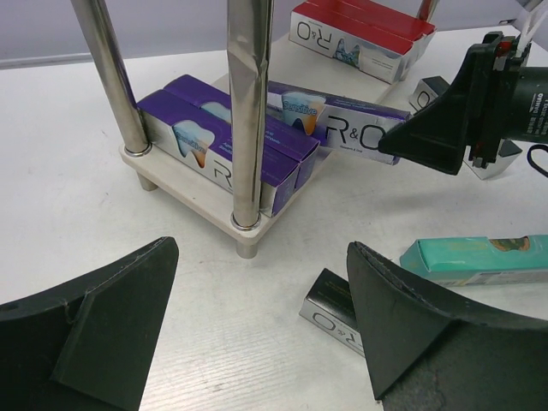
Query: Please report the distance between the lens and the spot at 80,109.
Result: Its depth is about 0.508 m.
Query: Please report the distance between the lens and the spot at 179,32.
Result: Its depth is about 0.613 m.
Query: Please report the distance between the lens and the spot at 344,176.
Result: Its depth is about 0.467 m.
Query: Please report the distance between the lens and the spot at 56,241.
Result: Its depth is about 0.379 m.
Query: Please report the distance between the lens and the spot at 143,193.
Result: Its depth is about 0.425 m.
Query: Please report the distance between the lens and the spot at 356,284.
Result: Its depth is about 0.136 m.
